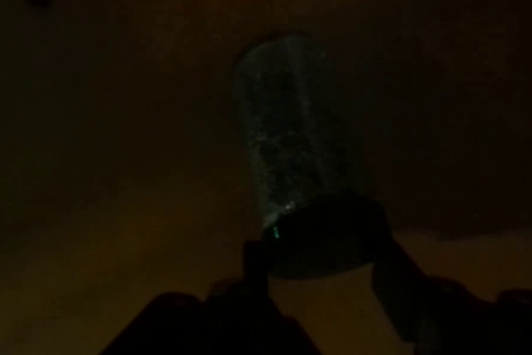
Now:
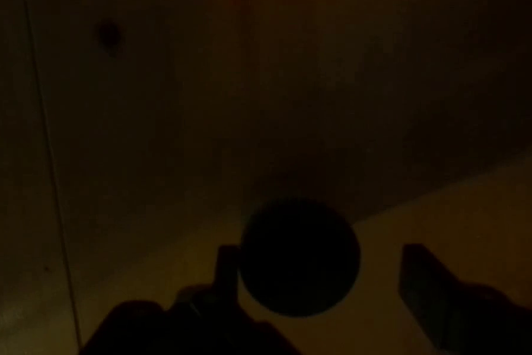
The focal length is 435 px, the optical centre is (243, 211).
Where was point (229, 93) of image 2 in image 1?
[178, 56]
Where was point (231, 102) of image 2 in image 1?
[181, 67]
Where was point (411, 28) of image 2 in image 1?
out of view
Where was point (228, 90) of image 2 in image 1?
[177, 53]
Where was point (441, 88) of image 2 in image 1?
[419, 47]
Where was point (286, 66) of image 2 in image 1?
[243, 25]
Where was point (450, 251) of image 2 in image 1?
[448, 238]
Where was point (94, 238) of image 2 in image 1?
[11, 232]
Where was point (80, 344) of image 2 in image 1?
out of view
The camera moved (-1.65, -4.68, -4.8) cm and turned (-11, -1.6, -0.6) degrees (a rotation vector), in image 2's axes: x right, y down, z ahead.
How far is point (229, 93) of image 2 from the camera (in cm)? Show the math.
Match in image 1: (178, 56)
Lens distortion: small
With the camera's turn undone = (178, 56) rotated by (11, 1.6, 0.6) degrees = (187, -46)
Parallax in y = -46 - 93 = -139 px
Pixels from centre = -46 - 211 = -257 px
Depth = (focal length * move down - pixels from centre * move ahead) / parallax = (435 * (-4.68) - (-257) * (-4.8)) / (-139) = (-2035.8 - 1233.6) / (-139) = -3269.4 / (-139) = 23.5 cm
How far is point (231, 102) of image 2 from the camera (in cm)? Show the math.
Match in image 1: (181, 67)
Lens distortion: small
With the camera's turn undone = (181, 67) rotated by (11, 1.6, 0.6) degrees = (191, -33)
Parallax in y = -33 - 102 = -135 px
Pixels from centre = -33 - 211 = -244 px
Depth = (focal length * move down - pixels from centre * move ahead) / parallax = (435 * (-4.68) - (-244) * (-4.8)) / (-135) = (-2035.8 - 1171.2) / (-135) = -3207 / (-135) = 23.8 cm
